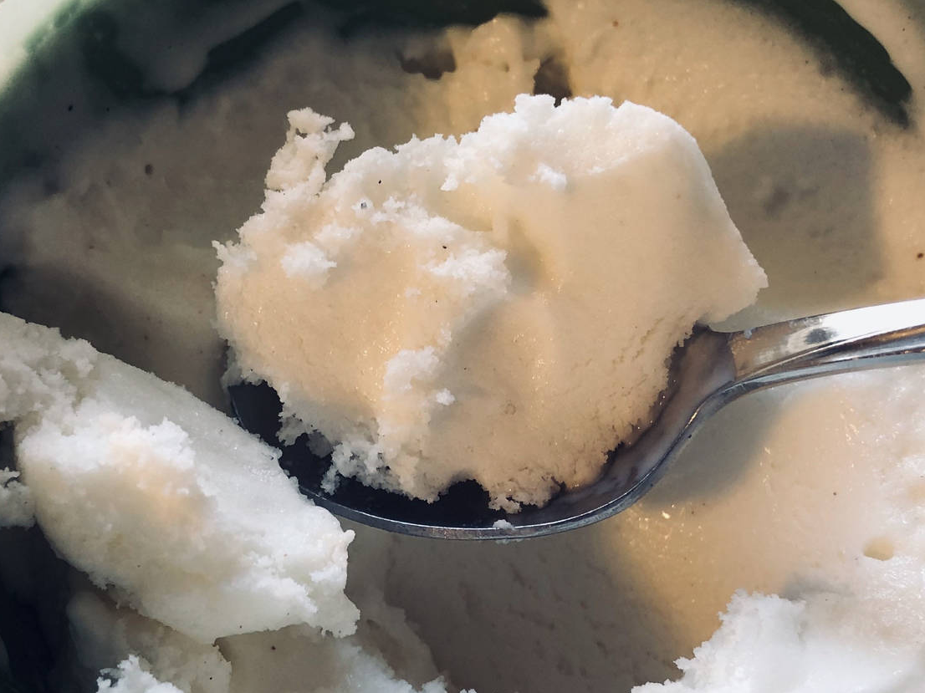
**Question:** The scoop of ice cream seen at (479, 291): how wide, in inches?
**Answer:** roughly 2.2 in

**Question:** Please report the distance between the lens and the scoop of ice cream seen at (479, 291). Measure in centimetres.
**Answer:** Maybe 16.7 cm.

